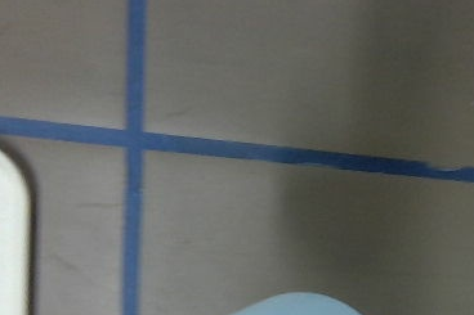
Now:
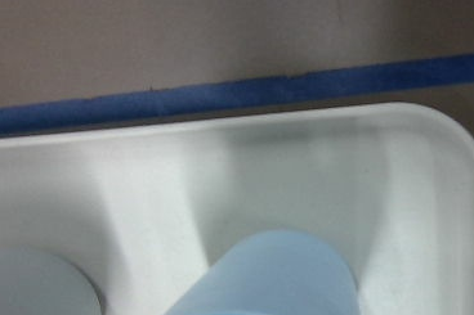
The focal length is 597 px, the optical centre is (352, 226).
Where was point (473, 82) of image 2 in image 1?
[31, 140]
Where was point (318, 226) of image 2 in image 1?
out of view
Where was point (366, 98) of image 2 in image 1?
out of view
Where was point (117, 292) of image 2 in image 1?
out of view
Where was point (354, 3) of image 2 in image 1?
out of view
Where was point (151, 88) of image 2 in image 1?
out of view
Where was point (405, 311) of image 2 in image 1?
out of view
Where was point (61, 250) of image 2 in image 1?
out of view
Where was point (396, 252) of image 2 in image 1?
out of view
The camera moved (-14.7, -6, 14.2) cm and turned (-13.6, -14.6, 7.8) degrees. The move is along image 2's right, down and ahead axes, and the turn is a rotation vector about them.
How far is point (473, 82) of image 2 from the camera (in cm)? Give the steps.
Match in image 1: (31, 140)
Lens distortion: small
Without the rotation = (31, 140) rotated by (13.6, 14.6, -7.8) degrees = (178, 37)
Parallax in x = 178 - 473 = -295 px
Pixels from centre = 178 - 352 = -174 px
Depth = (focal length * move right - pixels from centre * move ahead) / parallax = (597 * (-14.7) - (-174) * 14.2) / (-295) = (-8775.9 - (-2470.8)) / (-295) = -6305.1 / (-295) = 21.4 cm
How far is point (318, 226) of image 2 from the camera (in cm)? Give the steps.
Match in image 1: out of view, so can't triangulate
Estimated depth ≈ 23.4 cm
